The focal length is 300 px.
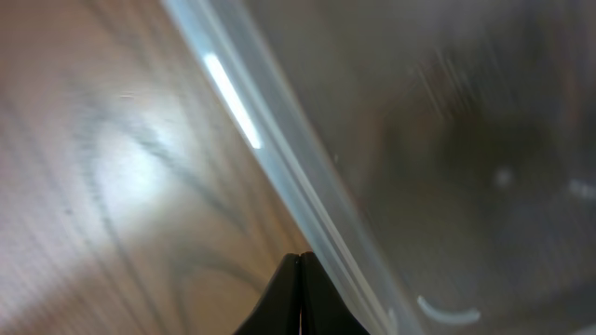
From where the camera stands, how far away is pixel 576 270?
18.0 centimetres

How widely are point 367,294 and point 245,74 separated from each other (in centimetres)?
14.6

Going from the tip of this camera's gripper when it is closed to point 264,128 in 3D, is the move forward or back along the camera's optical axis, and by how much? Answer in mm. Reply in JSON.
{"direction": "forward", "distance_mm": 67}

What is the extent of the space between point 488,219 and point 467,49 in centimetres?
9.6

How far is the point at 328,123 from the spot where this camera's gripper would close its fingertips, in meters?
0.090

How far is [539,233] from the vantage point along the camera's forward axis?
17.6 centimetres

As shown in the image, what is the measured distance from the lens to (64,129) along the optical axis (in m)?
0.162

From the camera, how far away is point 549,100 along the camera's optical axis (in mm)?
160

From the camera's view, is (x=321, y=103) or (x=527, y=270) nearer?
(x=321, y=103)

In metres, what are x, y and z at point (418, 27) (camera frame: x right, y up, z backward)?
(0.062, 0.070, -0.152)

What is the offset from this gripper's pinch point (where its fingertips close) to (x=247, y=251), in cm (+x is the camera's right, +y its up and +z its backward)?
(-2.8, -1.6, -8.3)

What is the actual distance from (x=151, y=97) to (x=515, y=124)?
7.71 inches

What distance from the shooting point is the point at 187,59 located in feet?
0.507

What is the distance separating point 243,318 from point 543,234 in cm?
18.7

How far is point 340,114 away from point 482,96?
0.250 ft

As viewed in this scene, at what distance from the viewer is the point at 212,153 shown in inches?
6.50

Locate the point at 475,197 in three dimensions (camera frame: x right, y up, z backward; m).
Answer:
(0.103, -0.018, -0.171)

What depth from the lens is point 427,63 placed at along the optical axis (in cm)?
15.5

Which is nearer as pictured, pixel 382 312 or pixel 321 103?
pixel 321 103

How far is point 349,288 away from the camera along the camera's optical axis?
0.182 meters

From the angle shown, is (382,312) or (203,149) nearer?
(203,149)

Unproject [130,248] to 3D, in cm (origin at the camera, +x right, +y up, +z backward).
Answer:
(-9.7, -4.9, -17.7)

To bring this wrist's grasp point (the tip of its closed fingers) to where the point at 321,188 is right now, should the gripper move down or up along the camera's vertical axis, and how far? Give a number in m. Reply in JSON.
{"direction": "up", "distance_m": 0.022}

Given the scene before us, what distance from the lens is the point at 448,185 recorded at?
0.169 m
